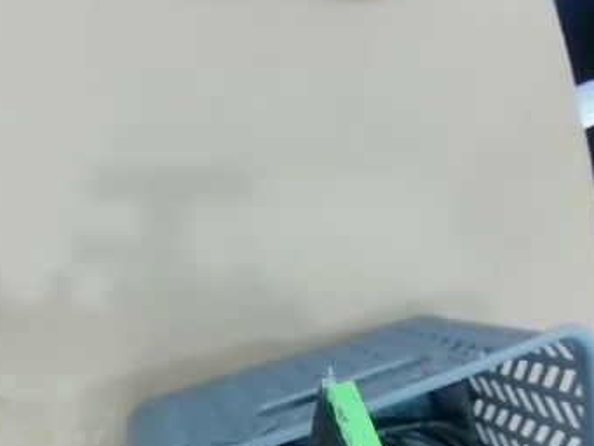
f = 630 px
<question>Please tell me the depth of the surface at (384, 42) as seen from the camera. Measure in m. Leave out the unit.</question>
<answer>0.371</answer>
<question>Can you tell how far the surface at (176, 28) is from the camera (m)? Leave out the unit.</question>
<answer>0.335</answer>
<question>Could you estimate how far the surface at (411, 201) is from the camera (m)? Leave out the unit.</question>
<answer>0.376</answer>
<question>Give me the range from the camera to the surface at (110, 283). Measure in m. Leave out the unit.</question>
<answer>0.326</answer>
